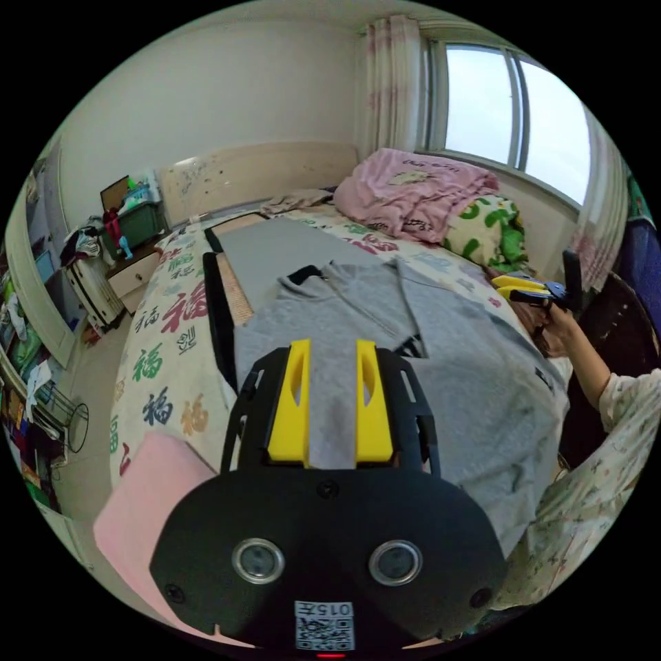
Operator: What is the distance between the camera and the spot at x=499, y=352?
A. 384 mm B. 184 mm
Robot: A
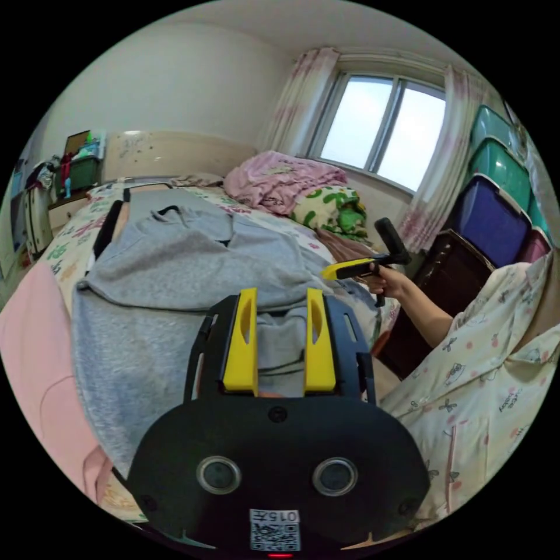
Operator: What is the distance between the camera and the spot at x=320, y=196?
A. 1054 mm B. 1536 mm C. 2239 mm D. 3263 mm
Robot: A
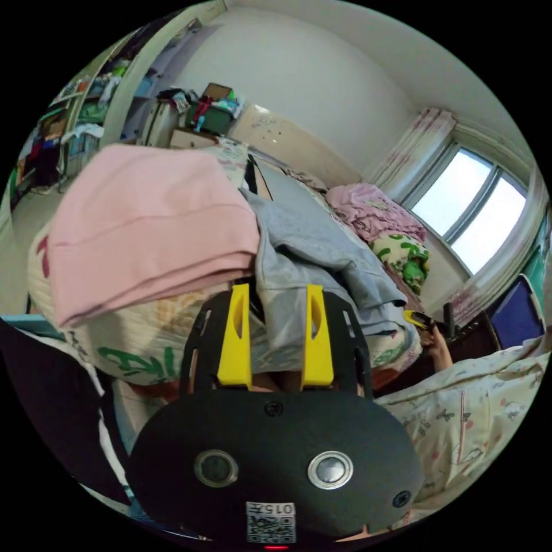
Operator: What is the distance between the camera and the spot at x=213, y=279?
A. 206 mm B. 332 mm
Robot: A
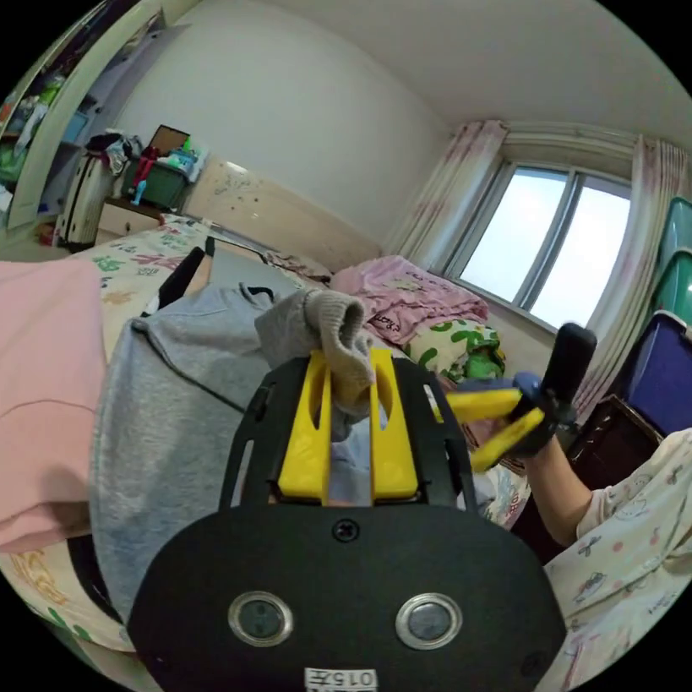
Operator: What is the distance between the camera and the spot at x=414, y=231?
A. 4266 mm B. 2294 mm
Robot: B
